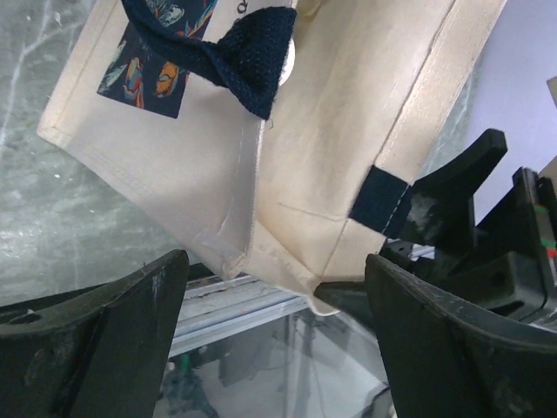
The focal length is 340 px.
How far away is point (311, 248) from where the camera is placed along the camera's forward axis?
238 mm

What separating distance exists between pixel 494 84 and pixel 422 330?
79.9 centimetres

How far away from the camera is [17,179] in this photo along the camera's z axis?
28.8cm

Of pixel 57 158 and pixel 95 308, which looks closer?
pixel 95 308

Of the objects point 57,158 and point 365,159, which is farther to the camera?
point 57,158

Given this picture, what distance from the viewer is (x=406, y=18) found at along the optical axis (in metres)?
0.227

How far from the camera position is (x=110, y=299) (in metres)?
0.088

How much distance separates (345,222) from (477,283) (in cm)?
8.7

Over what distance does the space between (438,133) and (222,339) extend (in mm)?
394

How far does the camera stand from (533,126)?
662 millimetres

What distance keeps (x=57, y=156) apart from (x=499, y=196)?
0.793m

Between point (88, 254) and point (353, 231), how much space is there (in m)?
0.268

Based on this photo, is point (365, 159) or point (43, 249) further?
point (43, 249)

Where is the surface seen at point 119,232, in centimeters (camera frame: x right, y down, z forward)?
(-16.4, 2.1, 35.2)

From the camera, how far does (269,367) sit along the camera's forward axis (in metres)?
0.573

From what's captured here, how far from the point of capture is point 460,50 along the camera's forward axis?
21.1 centimetres

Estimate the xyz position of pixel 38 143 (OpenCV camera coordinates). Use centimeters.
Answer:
(-20.5, -5.8, 28.9)

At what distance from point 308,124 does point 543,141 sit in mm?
624

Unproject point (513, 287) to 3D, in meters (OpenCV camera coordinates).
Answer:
(0.099, 0.032, 0.142)

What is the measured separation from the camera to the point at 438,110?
0.710 feet

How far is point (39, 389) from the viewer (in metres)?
0.061

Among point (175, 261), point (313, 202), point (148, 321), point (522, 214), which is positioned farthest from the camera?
point (313, 202)

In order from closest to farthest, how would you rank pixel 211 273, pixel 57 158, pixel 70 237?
1. pixel 57 158
2. pixel 70 237
3. pixel 211 273
